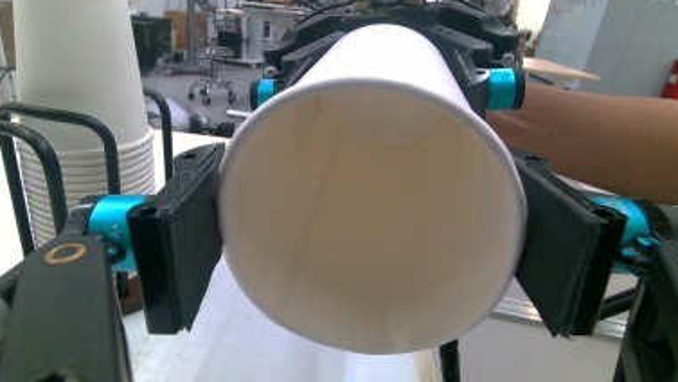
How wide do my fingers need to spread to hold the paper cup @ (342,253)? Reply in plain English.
Something like 6.7 centimeters.
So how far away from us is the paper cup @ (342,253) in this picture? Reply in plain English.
Approximately 11.7 centimeters.
